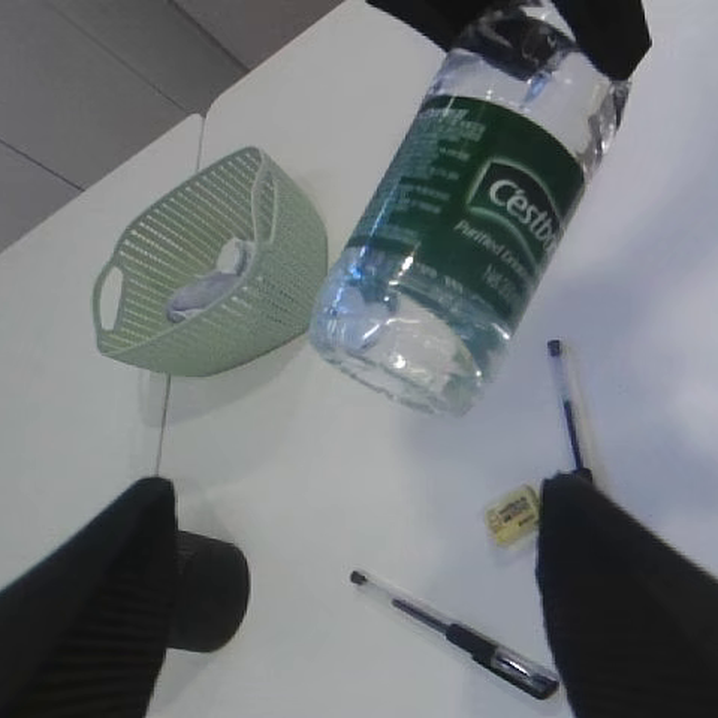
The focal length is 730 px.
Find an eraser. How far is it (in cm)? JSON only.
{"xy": [510, 515], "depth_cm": 41.8}
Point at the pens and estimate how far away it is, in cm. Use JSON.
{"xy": [462, 636], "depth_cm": 41.2}
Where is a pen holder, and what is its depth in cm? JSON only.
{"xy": [210, 594], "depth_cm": 52.1}
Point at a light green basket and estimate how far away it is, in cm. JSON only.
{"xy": [235, 323], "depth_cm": 58.0}
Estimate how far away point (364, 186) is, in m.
0.645
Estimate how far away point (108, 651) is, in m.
0.091
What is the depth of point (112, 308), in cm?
74.5
